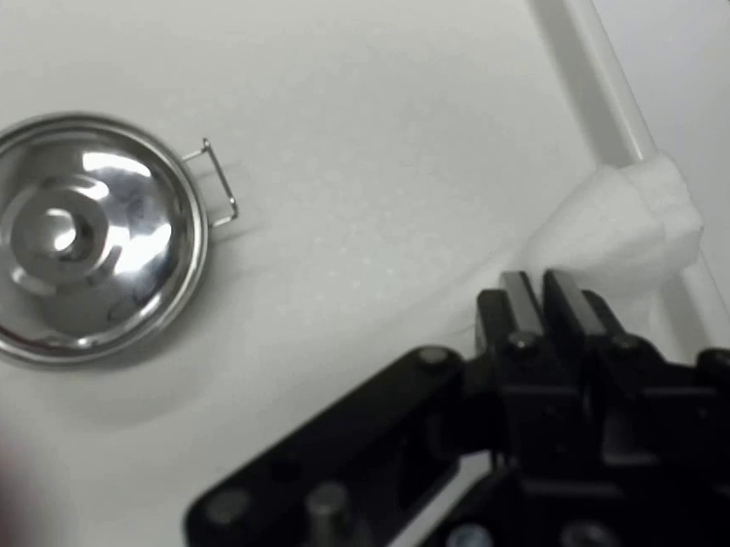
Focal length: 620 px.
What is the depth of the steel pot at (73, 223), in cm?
24.9
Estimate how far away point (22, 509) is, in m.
0.255
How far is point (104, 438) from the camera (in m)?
0.263
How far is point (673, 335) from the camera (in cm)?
28.9
